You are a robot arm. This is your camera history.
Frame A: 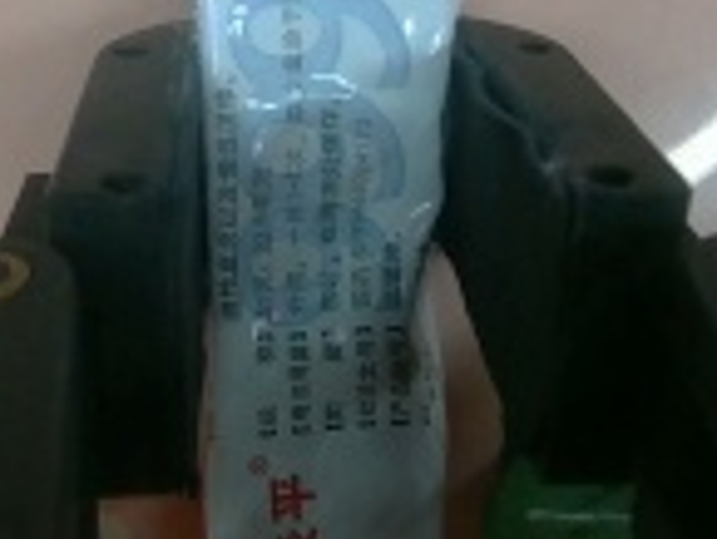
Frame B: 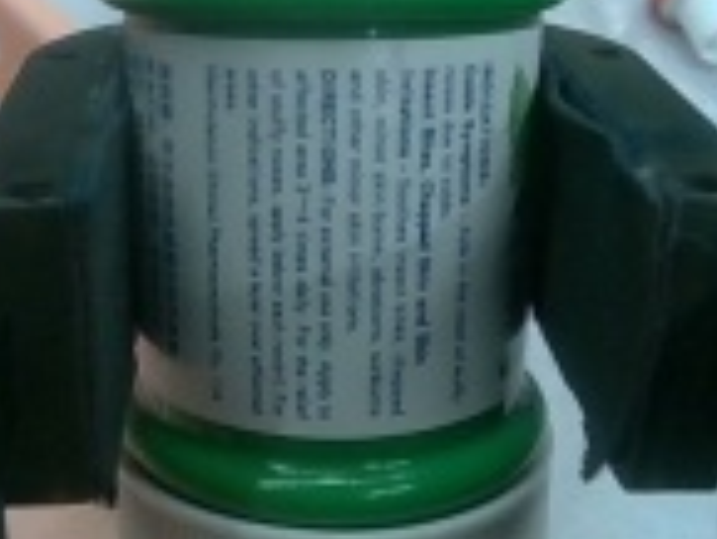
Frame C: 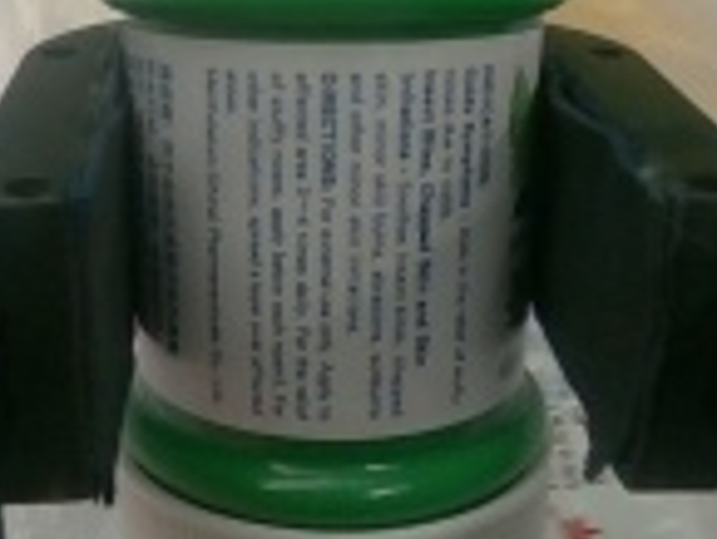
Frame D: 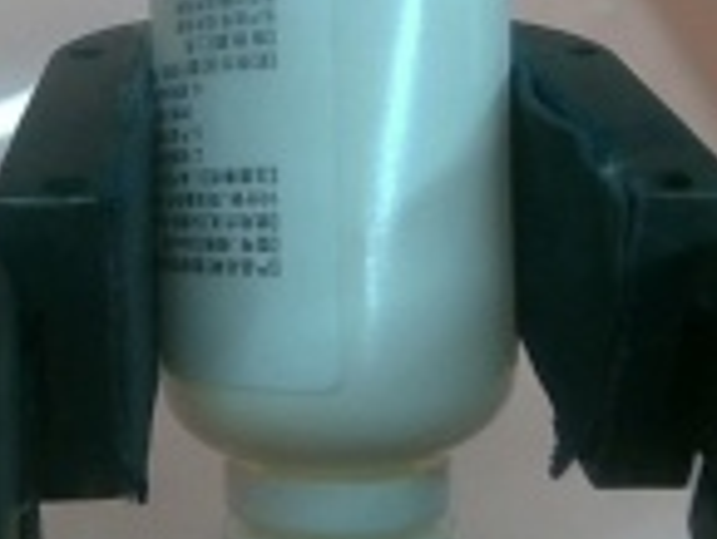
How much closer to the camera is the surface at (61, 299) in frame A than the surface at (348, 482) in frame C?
0.023 metres
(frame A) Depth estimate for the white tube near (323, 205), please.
0.089 metres
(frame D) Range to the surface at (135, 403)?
0.085 metres
